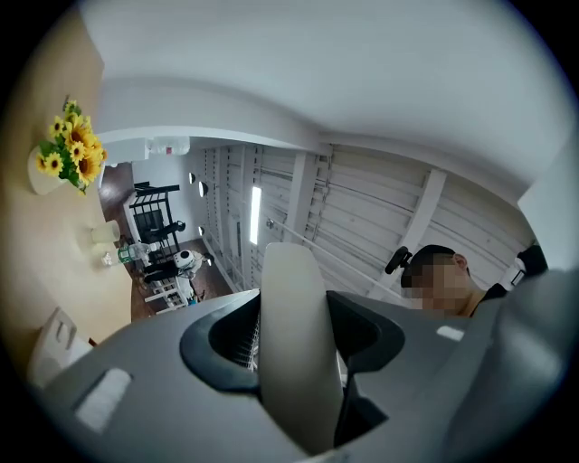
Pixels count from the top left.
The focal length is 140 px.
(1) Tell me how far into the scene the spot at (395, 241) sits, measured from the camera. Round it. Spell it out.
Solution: one hundred fifty-two centimetres
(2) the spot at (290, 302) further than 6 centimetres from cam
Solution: yep
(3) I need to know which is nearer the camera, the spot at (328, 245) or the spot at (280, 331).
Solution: the spot at (280, 331)
